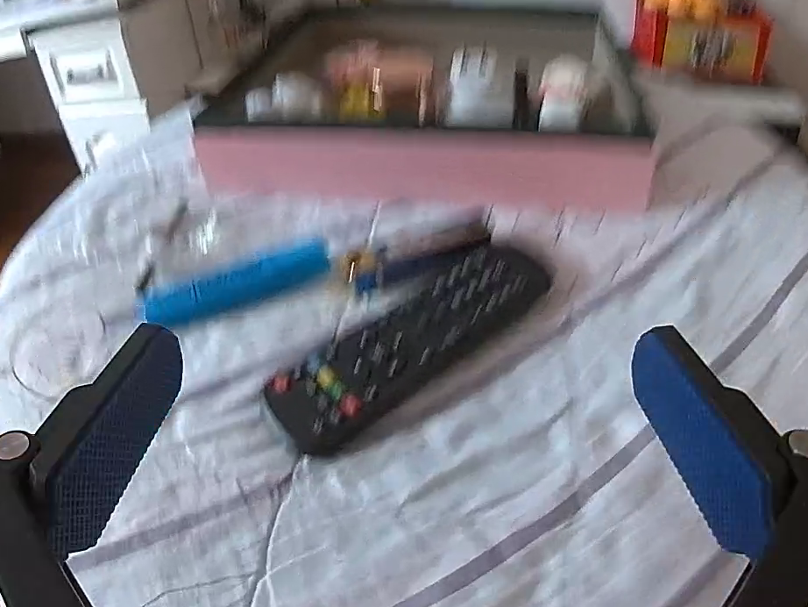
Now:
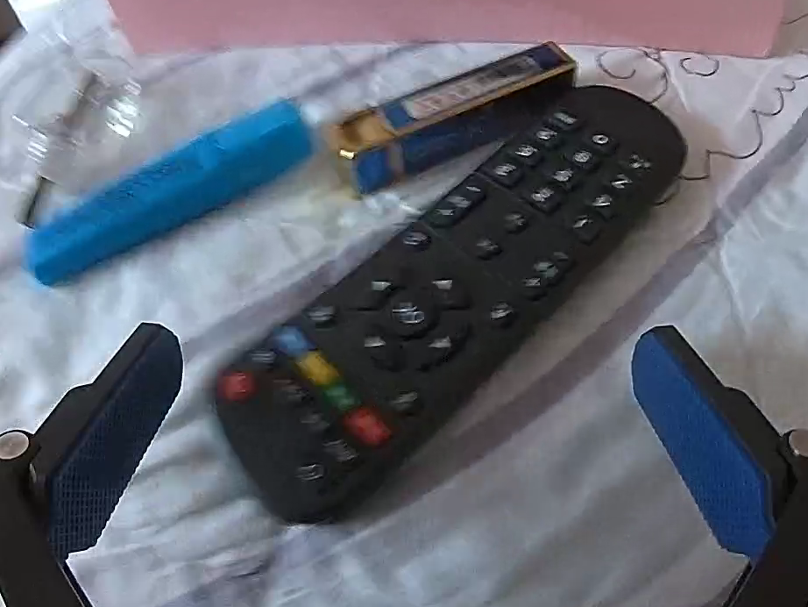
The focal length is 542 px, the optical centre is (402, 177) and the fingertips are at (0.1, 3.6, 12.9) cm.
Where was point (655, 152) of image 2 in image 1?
[529, 283]
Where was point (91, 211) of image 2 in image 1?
[188, 290]
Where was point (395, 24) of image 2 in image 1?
[388, 188]
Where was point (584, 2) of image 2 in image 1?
[513, 181]
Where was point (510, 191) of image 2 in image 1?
[440, 295]
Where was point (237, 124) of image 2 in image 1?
[285, 249]
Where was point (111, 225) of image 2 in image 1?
[203, 300]
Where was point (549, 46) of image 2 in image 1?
[483, 215]
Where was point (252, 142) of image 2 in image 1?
[294, 261]
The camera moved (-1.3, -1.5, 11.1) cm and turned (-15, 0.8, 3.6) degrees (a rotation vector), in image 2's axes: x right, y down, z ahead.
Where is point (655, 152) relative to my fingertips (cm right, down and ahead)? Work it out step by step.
Match in image 1: (529, 283)
Lens distortion: too large to triangulate
Depth by eye ~ 13.7 cm
Right of the camera ~ 6.9 cm
Down from the camera ~ -0.7 cm
Offset = (right, down, depth) - fingertips = (6.9, -0.7, 13.7) - (0.1, 3.6, 12.9) = (6.8, -4.3, 0.8) cm
If I closed now, would that point be between the fingertips? no
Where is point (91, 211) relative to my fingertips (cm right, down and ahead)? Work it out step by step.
Match in image 1: (188, 290)
Lens distortion: too large to triangulate
Depth by eye ~ 14.5 cm
Right of the camera ~ -9.5 cm
Down from the camera ~ 1.0 cm
Offset = (right, down, depth) - fingertips = (-9.5, 1.0, 14.5) - (0.1, 3.6, 12.9) = (-9.6, -2.6, 1.6) cm
If I closed now, would that point be between the fingertips? no
